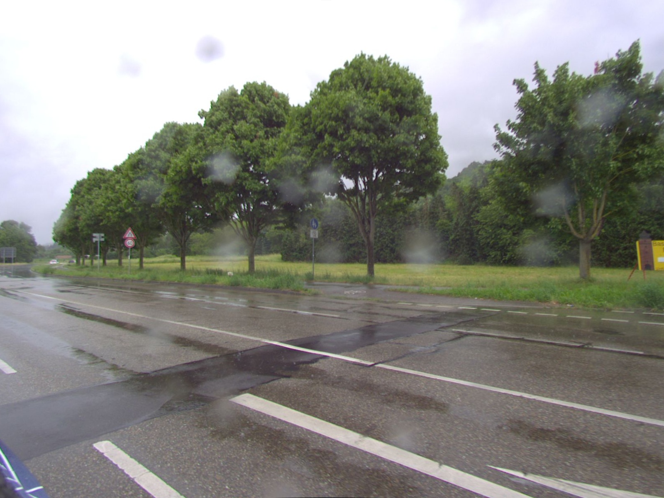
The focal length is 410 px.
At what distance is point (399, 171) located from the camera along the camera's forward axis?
20936mm

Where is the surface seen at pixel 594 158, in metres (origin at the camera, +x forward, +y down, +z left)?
(16.96, -3.60, -10.70)

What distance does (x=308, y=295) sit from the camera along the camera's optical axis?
15.8m

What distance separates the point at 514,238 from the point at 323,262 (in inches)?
1142

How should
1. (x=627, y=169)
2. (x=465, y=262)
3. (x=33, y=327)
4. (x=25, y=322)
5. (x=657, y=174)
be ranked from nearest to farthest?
(x=33, y=327) < (x=25, y=322) < (x=657, y=174) < (x=627, y=169) < (x=465, y=262)

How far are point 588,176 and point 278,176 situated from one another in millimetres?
15062

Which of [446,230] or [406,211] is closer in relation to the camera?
[406,211]

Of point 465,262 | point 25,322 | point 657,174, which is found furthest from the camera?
point 465,262

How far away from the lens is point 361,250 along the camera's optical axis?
5897 cm

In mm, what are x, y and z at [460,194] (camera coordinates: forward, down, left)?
(52479, -6694, -16252)

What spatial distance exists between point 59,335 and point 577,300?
13.2m

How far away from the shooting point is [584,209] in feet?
55.5

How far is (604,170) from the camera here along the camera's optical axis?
1591cm

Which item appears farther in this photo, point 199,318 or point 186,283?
point 186,283

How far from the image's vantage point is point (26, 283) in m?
26.4

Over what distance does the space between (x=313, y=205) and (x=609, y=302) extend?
2004 cm

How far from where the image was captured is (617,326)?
11833 millimetres

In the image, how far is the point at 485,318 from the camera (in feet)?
44.9

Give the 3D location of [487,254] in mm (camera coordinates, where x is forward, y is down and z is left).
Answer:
(44323, 531, -16643)

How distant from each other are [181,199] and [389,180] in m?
13.2

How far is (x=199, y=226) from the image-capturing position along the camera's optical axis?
103ft

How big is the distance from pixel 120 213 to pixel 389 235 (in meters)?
32.6

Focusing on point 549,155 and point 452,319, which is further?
point 549,155
